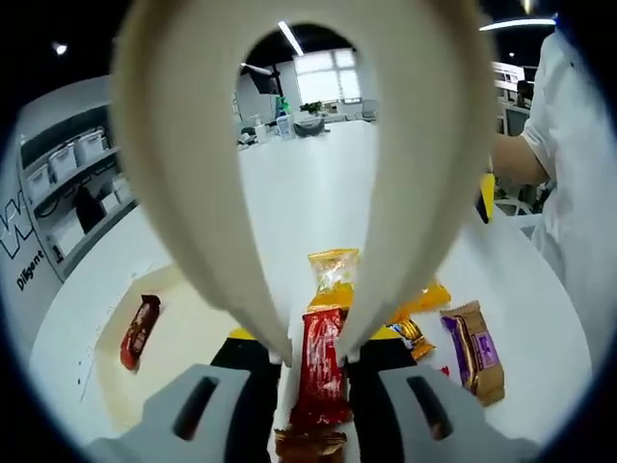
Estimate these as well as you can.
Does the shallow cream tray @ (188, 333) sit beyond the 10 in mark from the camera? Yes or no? no
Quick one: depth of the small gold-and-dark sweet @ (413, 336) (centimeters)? 11.1 cm
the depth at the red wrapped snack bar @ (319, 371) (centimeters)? 9.1 cm
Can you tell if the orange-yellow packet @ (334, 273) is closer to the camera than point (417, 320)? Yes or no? no
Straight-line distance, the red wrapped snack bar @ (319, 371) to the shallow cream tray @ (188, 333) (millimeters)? 129 mm
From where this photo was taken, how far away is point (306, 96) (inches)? 150.9 in
